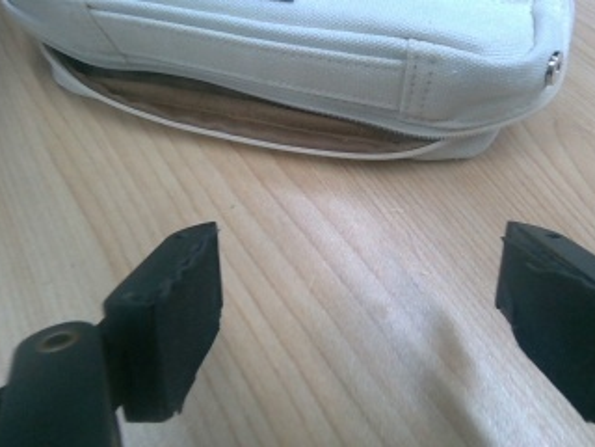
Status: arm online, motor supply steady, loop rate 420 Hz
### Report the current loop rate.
420 Hz

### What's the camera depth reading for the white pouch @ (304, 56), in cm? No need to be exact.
13 cm

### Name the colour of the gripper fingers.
Black or very dark grey

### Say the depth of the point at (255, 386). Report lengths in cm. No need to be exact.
13 cm

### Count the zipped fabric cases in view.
There is one zipped fabric case.

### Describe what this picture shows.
A pale fabric pouch with a partly open zip lies on a light wooden surface, with the dark gripper fingers in the foreground.

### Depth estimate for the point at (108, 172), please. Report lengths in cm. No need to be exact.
17 cm

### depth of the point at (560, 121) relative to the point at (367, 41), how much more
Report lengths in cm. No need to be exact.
4 cm

